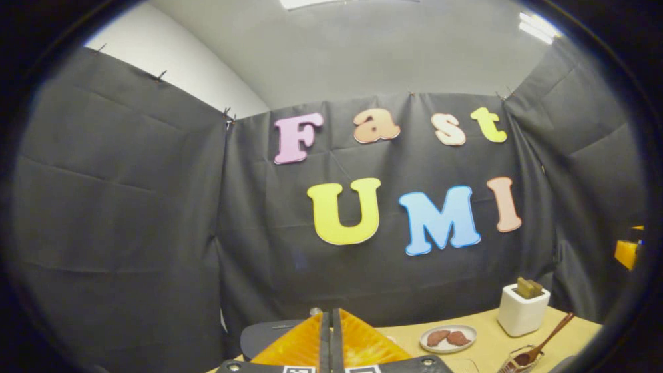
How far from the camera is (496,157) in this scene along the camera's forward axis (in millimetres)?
954

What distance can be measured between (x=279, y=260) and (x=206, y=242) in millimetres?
429

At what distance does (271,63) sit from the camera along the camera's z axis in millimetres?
2213

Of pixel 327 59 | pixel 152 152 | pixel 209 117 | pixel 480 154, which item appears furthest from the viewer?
pixel 327 59

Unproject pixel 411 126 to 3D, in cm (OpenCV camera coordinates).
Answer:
(45.9, -40.1, 112.0)

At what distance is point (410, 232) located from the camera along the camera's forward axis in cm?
92.2

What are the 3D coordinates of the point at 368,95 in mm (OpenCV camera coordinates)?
(245, -690, 1283)

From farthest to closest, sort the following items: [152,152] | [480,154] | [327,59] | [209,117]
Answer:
[327,59], [209,117], [480,154], [152,152]

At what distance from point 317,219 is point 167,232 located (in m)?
0.74

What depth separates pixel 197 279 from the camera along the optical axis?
812 mm

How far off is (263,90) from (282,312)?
309.8 centimetres

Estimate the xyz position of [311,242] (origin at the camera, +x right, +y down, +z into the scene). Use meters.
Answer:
(-0.094, 0.304, 0.977)

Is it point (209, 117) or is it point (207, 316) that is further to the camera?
point (209, 117)

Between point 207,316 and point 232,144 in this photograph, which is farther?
point 232,144

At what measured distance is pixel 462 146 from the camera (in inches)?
40.23

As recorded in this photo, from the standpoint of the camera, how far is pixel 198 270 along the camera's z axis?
839 millimetres

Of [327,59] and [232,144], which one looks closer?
[232,144]

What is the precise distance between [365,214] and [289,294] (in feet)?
1.94

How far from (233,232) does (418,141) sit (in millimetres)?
1155

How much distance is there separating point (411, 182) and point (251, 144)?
97.5 centimetres

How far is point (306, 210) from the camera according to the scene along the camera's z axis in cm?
103.9

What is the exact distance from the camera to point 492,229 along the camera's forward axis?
832mm

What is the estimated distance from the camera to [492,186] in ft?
2.96
